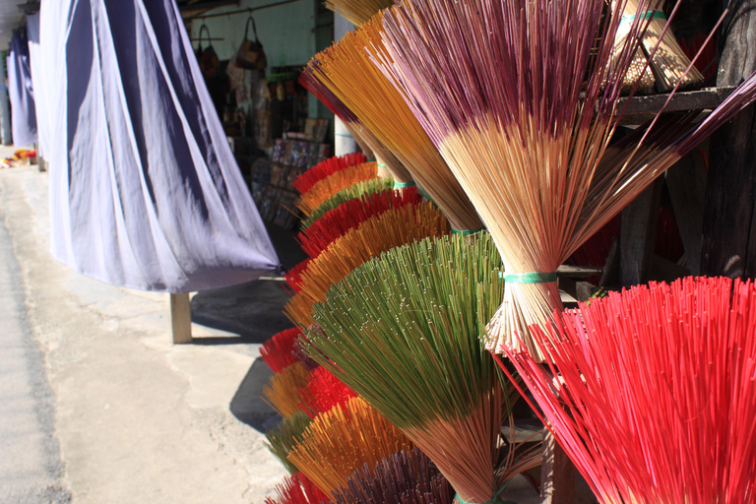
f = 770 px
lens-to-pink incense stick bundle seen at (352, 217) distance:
1.45 metres
